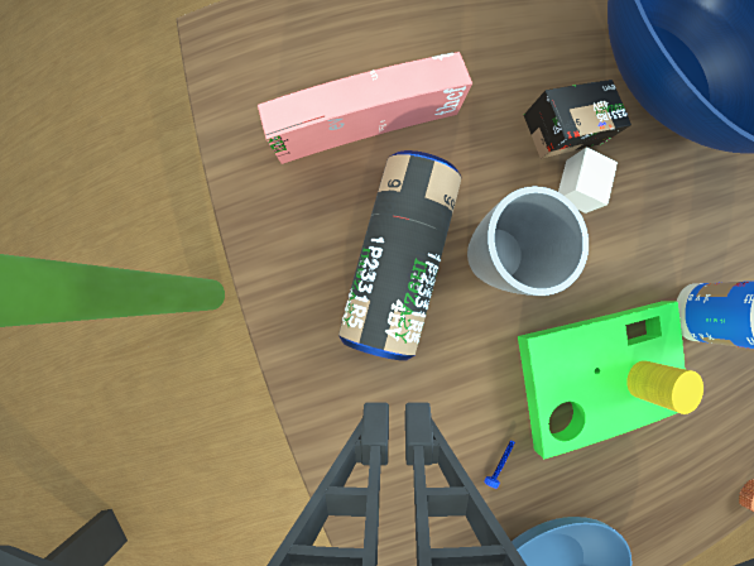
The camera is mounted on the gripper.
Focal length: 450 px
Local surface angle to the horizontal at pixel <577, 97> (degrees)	0
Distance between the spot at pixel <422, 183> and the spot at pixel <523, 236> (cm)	9
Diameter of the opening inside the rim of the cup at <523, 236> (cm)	6
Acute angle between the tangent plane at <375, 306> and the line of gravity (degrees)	72
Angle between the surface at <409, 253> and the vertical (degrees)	81
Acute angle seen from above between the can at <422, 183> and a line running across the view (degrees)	75
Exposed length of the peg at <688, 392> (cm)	6
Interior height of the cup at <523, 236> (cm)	9
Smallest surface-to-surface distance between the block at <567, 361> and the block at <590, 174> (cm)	8
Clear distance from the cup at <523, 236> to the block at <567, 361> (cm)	4
